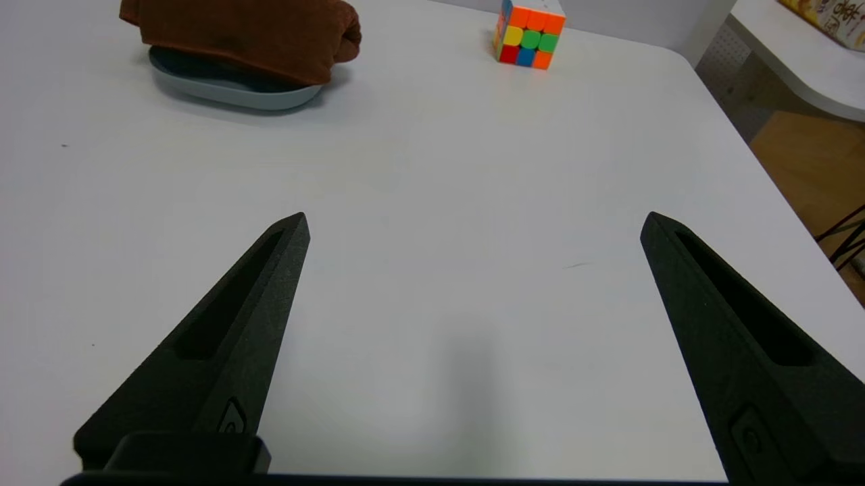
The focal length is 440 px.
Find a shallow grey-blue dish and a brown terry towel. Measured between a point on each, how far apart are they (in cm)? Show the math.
Shallow grey-blue dish: pixel (205, 78), depth ~ 33.9 cm
Brown terry towel: pixel (284, 38), depth ~ 31.7 cm
Gap in the image plane ~ 7.2 cm
Depth gap = 33.9 - 31.7 = 2.2 cm
Total distance = sqrt(gap in the image plane**2 + depth gap**2) = sqrt(7.2**2 + 2.2**2) = 7.5 cm
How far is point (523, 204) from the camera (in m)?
0.315
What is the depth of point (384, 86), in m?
0.393
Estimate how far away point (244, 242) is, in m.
0.253
